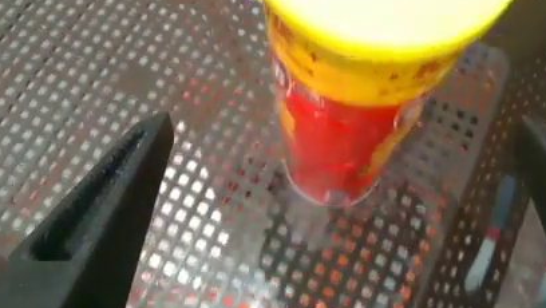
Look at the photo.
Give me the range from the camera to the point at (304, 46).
10.4 centimeters

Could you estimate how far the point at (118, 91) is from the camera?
32.3 centimeters

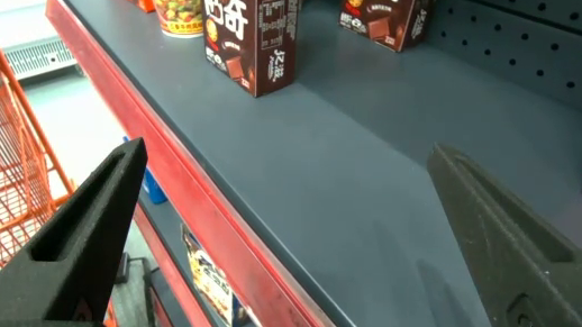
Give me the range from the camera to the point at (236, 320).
54.5 centimeters

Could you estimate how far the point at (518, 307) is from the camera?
8.7 centimeters

